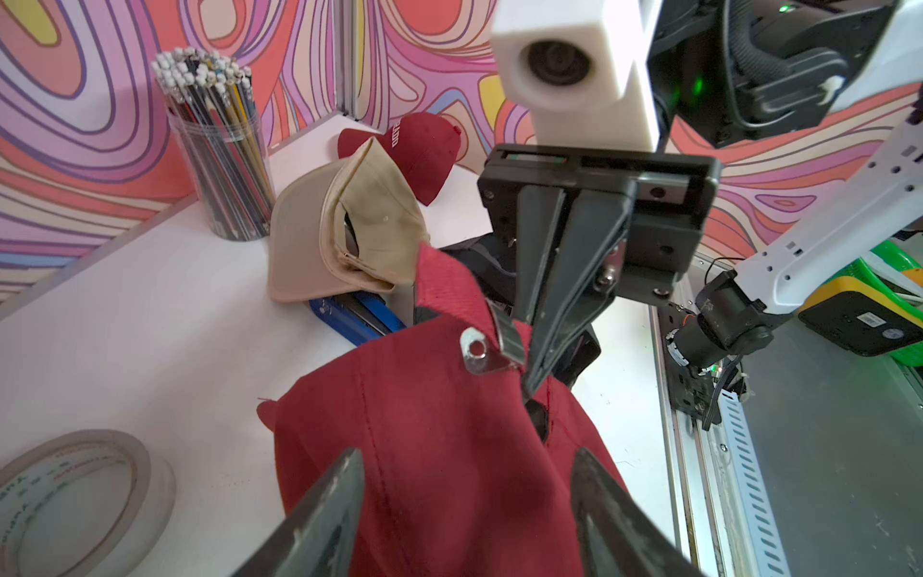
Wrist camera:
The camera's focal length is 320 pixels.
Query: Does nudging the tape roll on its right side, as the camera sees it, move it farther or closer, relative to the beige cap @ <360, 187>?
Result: farther
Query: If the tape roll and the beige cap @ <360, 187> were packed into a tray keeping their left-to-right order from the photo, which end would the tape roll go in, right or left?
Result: left
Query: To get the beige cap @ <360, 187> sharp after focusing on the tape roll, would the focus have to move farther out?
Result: yes
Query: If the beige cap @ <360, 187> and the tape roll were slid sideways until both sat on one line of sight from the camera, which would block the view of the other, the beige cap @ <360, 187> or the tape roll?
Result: the tape roll
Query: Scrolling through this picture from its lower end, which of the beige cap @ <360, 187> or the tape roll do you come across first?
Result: the tape roll
